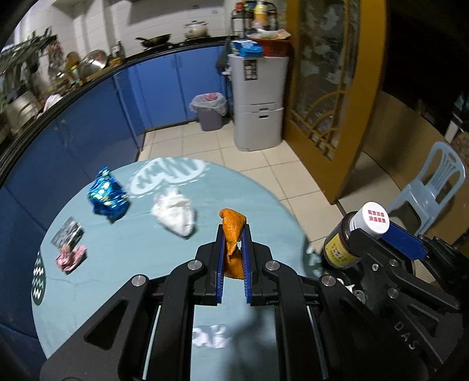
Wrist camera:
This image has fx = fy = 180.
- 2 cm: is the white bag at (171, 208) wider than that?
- Yes.
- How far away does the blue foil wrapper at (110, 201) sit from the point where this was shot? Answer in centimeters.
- 26 cm, roughly.
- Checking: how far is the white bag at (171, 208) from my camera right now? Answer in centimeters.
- Around 25 cm.
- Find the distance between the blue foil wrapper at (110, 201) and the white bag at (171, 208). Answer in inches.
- That's roughly 5 in.
